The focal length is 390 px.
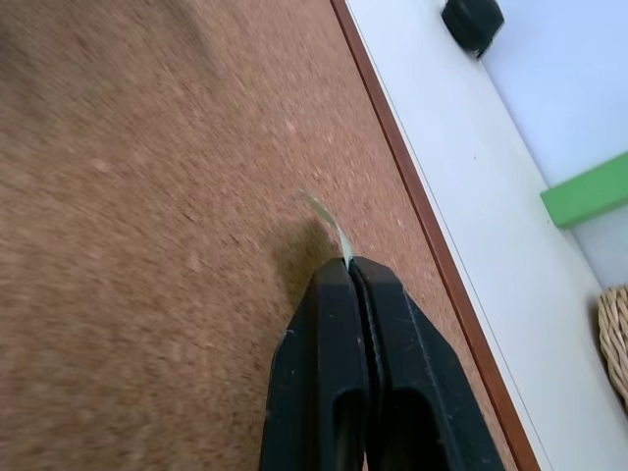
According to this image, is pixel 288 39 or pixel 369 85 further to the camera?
pixel 369 85

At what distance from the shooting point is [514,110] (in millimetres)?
523

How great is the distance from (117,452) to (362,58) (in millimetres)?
252

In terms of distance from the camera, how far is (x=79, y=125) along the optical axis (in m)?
0.101

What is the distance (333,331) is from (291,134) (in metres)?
0.117

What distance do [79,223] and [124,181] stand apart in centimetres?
1.8

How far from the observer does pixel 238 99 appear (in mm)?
152

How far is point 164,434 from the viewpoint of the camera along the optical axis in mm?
84

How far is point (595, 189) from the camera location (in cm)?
41.8

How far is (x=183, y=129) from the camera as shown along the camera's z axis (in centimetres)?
12.5

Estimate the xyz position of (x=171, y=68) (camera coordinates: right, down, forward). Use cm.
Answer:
(-4.8, -5.9, 13.4)

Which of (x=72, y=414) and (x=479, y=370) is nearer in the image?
(x=72, y=414)

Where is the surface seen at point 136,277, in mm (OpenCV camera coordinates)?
(-42, 10, 94)

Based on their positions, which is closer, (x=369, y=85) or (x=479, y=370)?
(x=479, y=370)

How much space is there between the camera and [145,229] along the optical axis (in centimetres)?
10.1

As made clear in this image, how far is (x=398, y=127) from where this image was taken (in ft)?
0.869

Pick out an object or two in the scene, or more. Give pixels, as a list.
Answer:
- note (332,223)

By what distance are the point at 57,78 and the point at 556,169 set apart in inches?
21.90
